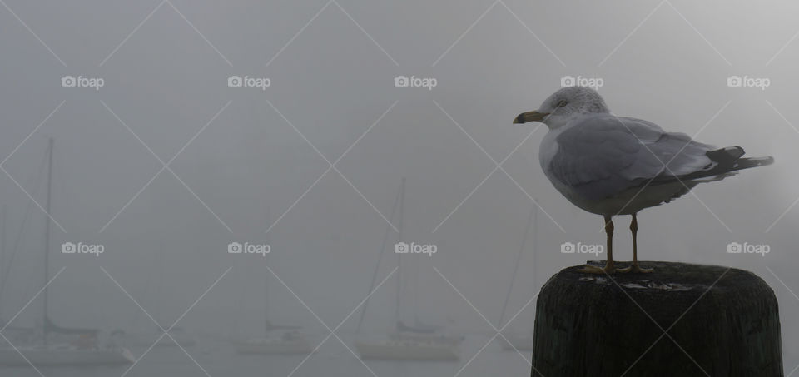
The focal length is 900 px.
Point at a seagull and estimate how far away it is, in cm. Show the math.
Position in the image: (621, 161)
Edges: (513, 121), (773, 161)
Span in the image = sqrt((773 - 513)^2 + (161 - 121)^2) = 263 px
Actual span ≈ 41.0 cm
Distance = focal length * actual span / span in the image = 900 * 41.0 / 263 = 140.3 cm
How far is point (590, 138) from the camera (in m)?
1.425
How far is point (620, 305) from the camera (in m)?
1.147
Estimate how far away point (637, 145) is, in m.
1.382
